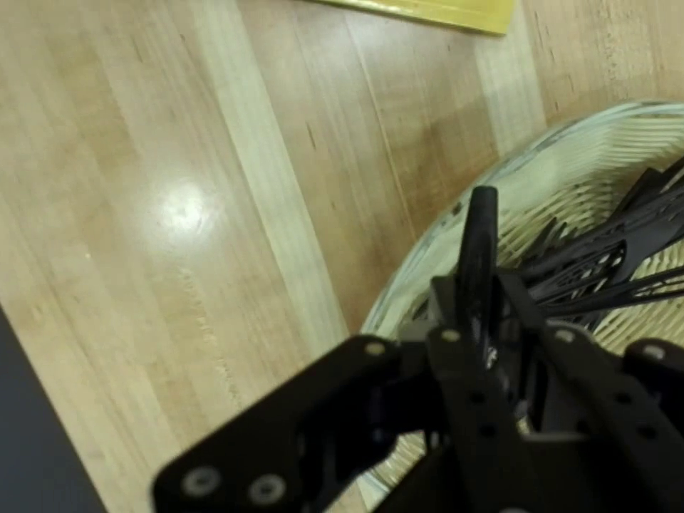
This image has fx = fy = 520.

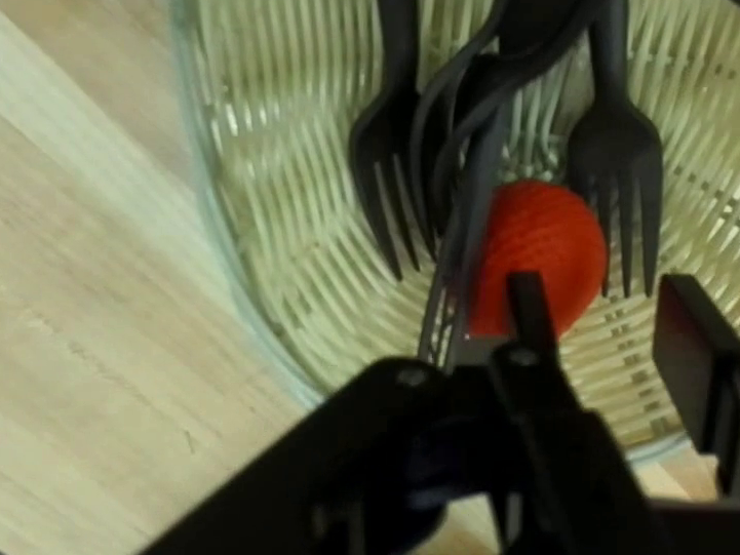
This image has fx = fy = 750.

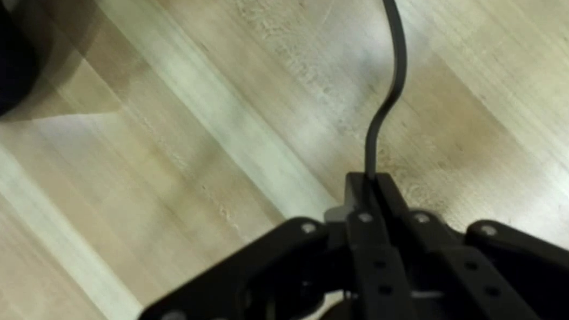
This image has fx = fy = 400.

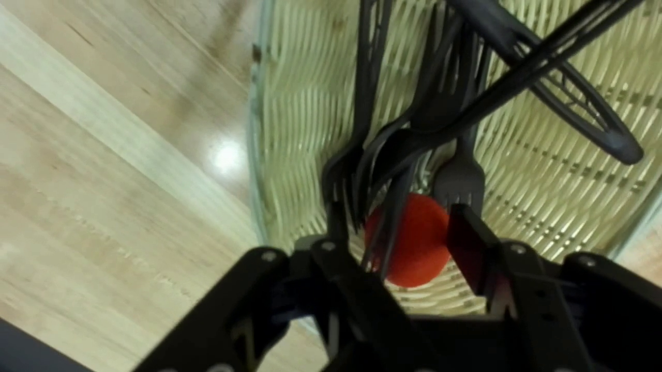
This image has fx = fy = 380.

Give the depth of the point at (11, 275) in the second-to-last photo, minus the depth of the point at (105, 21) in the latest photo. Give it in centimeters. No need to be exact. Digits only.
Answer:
8
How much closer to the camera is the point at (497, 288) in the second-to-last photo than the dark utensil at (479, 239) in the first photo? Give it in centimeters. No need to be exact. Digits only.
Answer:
7
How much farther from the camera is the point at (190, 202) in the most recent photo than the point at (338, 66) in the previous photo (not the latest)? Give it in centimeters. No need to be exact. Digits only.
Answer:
4
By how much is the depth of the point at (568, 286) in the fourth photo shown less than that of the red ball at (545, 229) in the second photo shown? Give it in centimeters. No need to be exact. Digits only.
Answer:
6
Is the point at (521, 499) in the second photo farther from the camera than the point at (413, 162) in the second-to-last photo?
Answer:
No.
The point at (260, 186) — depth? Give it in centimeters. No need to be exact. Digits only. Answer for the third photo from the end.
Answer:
19
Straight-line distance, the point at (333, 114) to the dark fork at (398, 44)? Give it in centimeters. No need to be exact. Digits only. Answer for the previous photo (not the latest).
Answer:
4
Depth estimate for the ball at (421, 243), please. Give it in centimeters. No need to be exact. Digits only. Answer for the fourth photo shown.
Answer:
16
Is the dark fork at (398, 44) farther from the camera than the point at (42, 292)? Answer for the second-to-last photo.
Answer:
No.
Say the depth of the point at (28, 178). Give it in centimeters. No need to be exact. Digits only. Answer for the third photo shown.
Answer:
24
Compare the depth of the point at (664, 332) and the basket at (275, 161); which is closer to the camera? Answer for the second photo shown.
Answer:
point at (664, 332)
